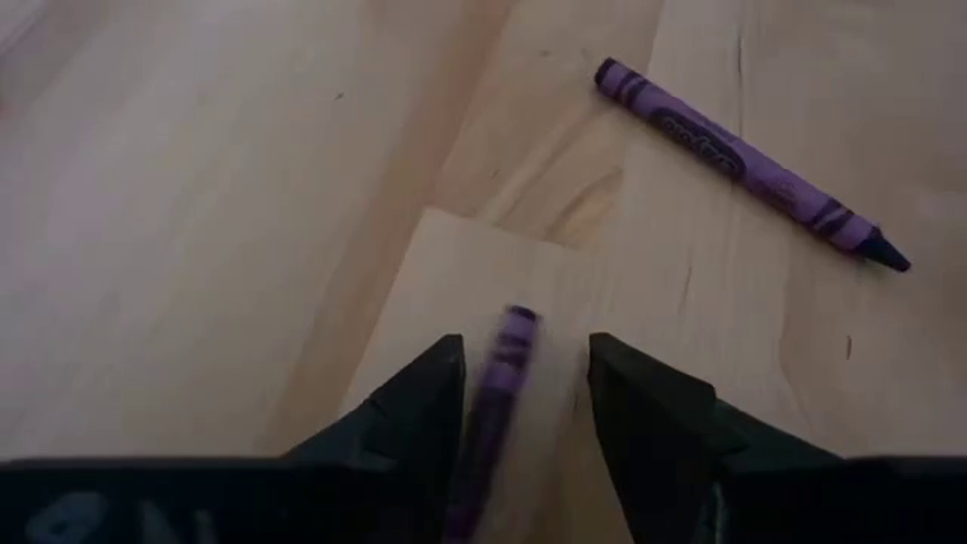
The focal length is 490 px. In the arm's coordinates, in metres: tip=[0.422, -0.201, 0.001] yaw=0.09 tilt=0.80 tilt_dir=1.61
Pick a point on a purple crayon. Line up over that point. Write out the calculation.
Purple crayon: at (499, 370)
Going straight down, the gripper lands at: (532, 363)
Offset right in the image ≈ -0.007 m
Offset up in the image ≈ -0.001 m
Image right, in the arm's axes = (cos(yaw), sin(yaw)) = (cos(0.09), sin(0.09)) = (0.996, 0.090)
Image up, in the arm's axes = (-sin(yaw), cos(yaw)) = (-0.090, 0.996)
Move = offset right × image right + offset up × image up = -0.007 × (0.996, 0.090) + (-0.001) × (-0.090, 0.996) = (-0.007, -0.002) m
New position = tip + move = (0.422, -0.201) + (-0.007, -0.002) = (0.415, -0.203) m
Length of the move = √((-0.007)² + (-0.002)²) = 0.007 m
Lined up before moving (within 0.02 m)? 0.007 < 0.02, so yes
